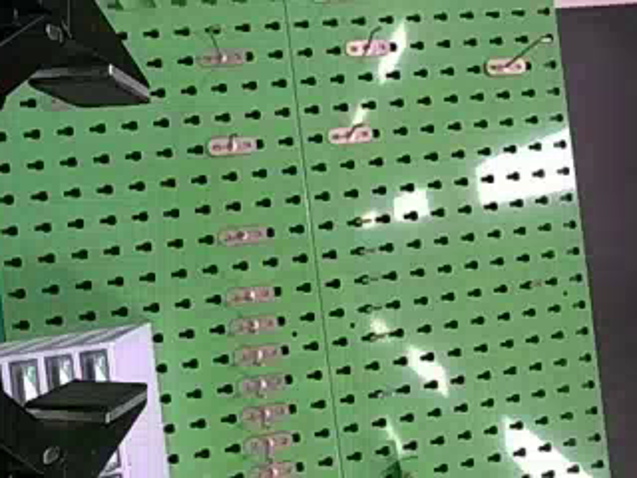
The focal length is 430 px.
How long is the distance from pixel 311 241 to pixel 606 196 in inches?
24.30

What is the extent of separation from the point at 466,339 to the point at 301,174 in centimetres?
41.0

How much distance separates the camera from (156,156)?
72.0 centimetres

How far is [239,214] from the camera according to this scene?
726mm

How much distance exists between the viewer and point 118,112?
718 mm

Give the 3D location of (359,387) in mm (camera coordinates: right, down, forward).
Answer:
(71, 255, 733)

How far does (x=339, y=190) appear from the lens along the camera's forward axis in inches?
29.02

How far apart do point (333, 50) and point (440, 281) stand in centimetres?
45.2

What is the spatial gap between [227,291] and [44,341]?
0.264 m

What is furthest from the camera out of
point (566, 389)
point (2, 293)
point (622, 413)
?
point (622, 413)

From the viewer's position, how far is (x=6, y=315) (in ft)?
2.302

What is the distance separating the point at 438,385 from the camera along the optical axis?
742 millimetres

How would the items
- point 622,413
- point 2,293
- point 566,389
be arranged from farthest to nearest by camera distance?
1. point 622,413
2. point 566,389
3. point 2,293

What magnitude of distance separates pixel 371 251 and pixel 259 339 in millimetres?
240

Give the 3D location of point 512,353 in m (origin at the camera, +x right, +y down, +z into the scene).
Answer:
(0.351, 0.207, 0.751)

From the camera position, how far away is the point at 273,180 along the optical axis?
73.1cm

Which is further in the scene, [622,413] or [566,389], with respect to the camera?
[622,413]

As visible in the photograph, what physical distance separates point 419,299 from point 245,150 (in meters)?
0.397

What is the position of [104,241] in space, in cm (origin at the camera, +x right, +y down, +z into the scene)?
(-34.4, 0.5, 71.3)

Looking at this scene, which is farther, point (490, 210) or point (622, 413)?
point (622, 413)

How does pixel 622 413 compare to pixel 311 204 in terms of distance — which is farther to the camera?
pixel 622 413

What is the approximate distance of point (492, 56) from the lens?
757mm

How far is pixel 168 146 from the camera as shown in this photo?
722mm
